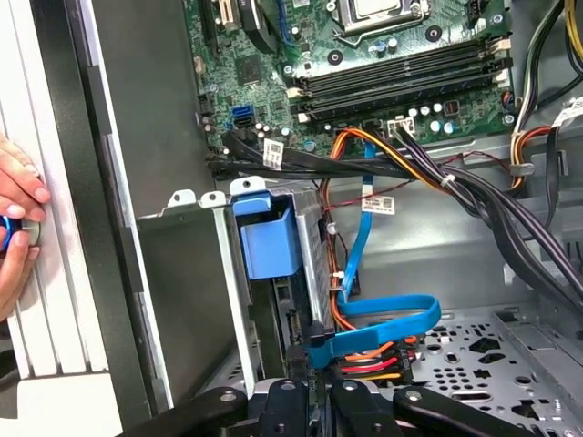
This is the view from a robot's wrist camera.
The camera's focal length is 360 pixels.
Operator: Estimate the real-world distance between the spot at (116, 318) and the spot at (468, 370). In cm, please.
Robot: I get 21.2 centimeters.
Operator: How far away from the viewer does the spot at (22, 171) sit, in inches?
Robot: Depth: 14.4 inches.
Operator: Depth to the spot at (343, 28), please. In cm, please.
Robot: The depth is 28.0 centimeters.
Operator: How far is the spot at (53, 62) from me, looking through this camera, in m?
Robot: Its depth is about 0.162 meters.
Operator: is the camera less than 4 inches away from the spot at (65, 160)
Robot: No.
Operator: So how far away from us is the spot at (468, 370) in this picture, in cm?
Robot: I'd estimate 23.0 centimeters.
